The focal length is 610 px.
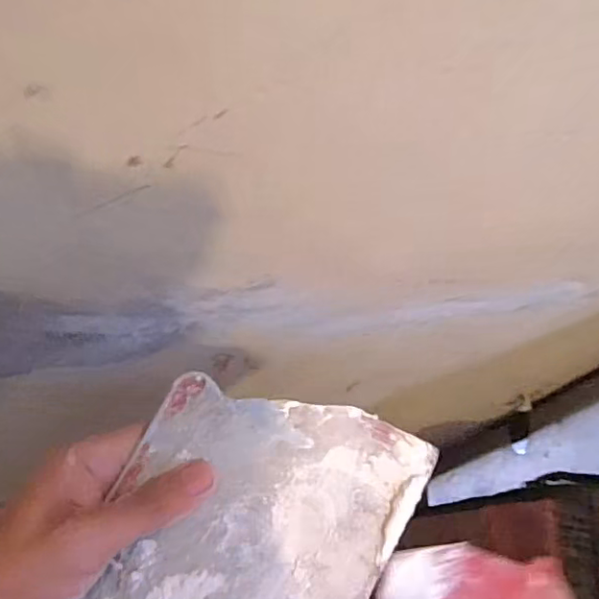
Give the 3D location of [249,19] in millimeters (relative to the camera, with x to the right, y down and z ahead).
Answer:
(-21, -112, 288)

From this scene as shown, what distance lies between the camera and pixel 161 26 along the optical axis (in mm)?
286

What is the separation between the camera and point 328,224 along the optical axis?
0.400 meters

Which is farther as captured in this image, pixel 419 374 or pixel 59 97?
pixel 419 374

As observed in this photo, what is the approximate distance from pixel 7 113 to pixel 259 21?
0.421 feet

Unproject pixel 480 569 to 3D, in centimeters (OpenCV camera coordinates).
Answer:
(10.6, 15.9, 32.8)

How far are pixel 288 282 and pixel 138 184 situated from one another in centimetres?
13.6

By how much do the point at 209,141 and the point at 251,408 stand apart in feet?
0.449

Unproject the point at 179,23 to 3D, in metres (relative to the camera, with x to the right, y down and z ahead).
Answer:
(-0.050, -0.109, 0.286)

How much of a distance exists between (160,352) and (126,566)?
1.042 feet

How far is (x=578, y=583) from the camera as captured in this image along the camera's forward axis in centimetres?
50.8

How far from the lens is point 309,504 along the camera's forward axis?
0.864 ft

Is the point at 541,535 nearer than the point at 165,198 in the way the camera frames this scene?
No

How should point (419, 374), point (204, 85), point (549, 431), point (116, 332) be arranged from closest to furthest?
point (204, 85), point (116, 332), point (419, 374), point (549, 431)

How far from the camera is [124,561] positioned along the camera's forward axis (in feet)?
0.858

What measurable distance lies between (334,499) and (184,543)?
7.2 centimetres

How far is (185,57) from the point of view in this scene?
0.972ft

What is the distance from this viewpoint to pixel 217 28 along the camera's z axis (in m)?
0.290

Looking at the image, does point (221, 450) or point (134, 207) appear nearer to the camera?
point (221, 450)

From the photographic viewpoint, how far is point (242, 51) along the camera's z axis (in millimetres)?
297

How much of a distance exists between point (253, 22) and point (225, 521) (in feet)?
0.710

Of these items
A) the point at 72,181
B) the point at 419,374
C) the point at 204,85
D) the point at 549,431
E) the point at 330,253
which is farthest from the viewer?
the point at 549,431

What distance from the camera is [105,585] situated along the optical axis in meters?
0.258
